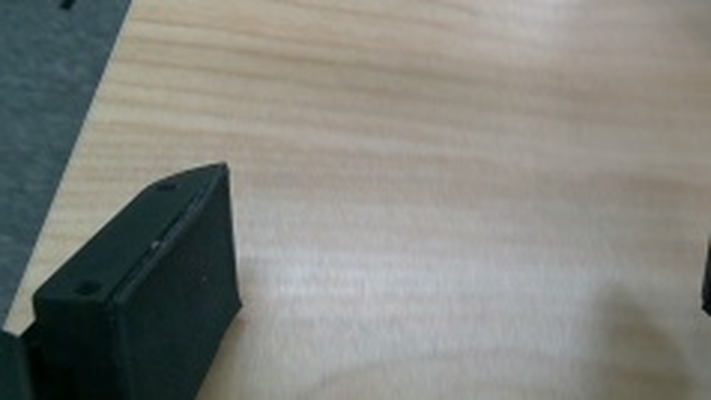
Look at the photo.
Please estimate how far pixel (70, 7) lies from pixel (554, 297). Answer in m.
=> Around 1.134 m.
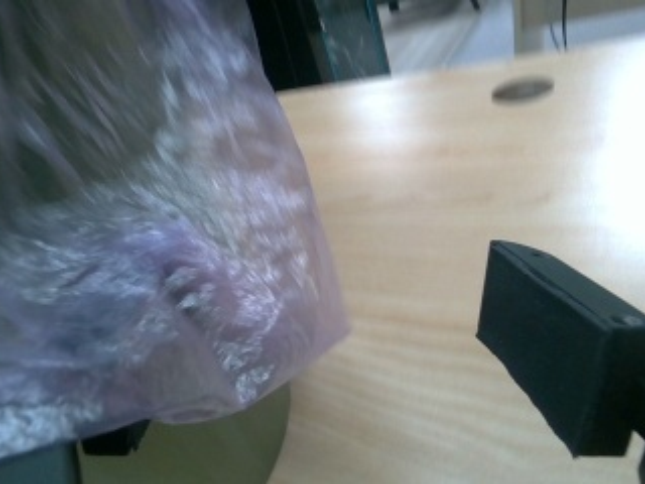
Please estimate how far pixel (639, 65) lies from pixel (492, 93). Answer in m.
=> Around 0.109 m.
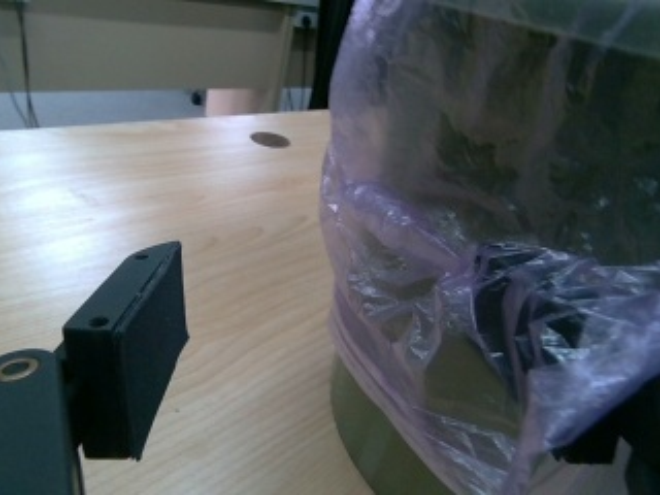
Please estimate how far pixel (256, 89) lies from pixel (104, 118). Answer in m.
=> Around 0.731 m.
